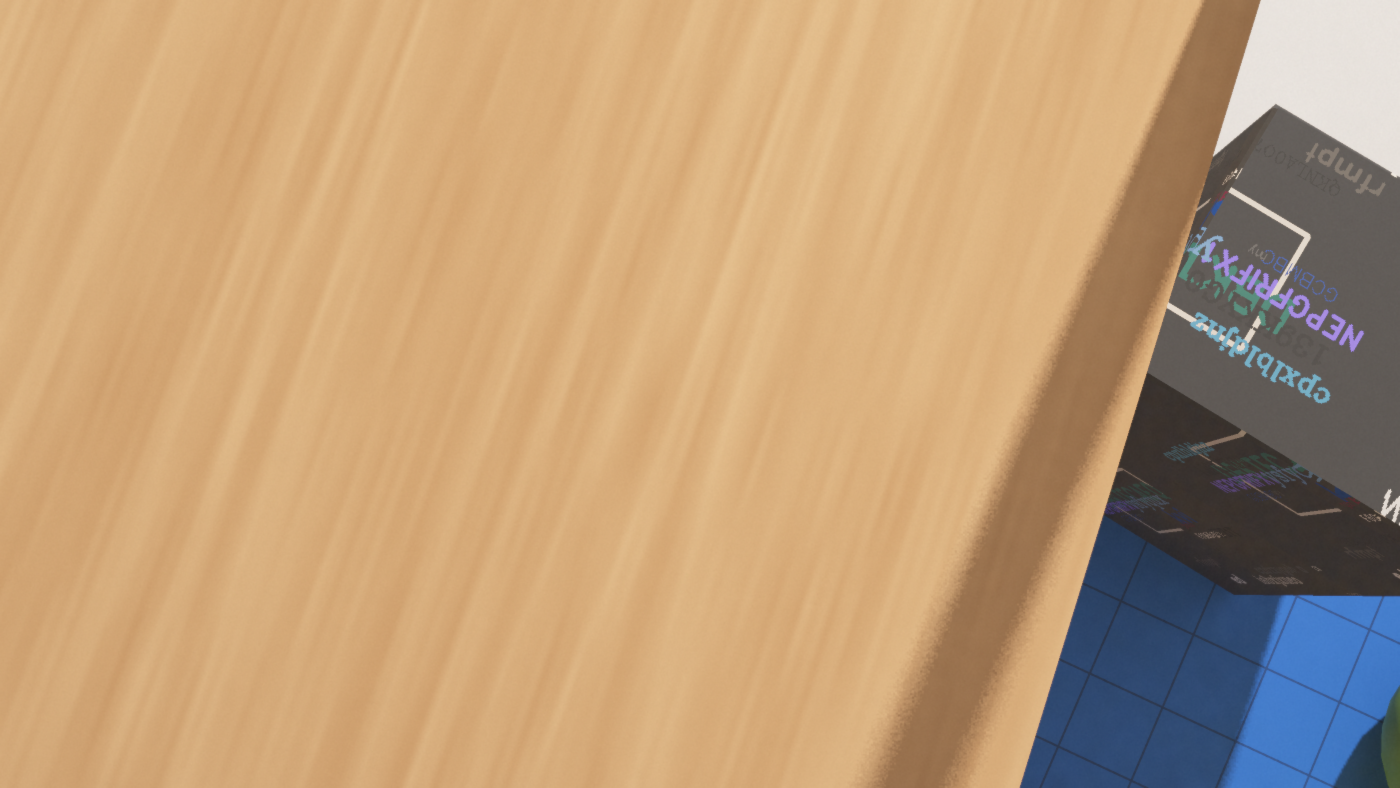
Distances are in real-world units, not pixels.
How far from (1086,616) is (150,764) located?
0.320 meters

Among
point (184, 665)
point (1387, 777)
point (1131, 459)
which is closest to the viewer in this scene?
point (184, 665)

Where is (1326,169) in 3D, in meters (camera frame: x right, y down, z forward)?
(0.121, -0.043, 0.323)

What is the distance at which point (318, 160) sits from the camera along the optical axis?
22.1 centimetres

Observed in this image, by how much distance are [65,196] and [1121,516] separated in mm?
322

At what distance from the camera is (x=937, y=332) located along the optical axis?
0.218 meters

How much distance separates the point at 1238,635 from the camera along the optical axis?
0.475m

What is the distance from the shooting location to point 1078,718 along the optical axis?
0.473 metres

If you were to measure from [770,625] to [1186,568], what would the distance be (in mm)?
295

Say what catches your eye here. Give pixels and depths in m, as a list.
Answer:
- box [1277,376]: 0.318 m

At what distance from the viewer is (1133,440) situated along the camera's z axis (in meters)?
0.373

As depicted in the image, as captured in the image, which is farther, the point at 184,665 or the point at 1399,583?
the point at 1399,583

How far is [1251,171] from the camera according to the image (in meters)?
0.323

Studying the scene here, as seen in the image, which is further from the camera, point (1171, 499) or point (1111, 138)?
point (1171, 499)

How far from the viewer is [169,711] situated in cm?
21.2

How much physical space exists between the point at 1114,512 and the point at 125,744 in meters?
0.316

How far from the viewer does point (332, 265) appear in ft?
0.718

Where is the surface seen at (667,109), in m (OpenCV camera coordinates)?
(-0.004, -0.038, 0.221)
